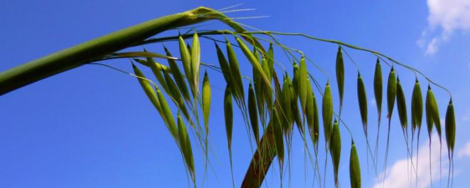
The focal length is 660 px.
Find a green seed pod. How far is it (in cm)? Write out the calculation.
Position in the image: (185, 145)
Edges: (178, 113), (193, 178)
Apparent size = √((193 − 178)² + (178 − 113)²) = 67 px
Real size ≈ 2.4 cm
Distance from the camera = focal length × real size ÷ apparent size = 660 × 2.4 ÷ 67 = 23.6 cm
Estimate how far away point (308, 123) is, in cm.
23.9
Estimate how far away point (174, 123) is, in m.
0.238
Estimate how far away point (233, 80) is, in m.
0.234
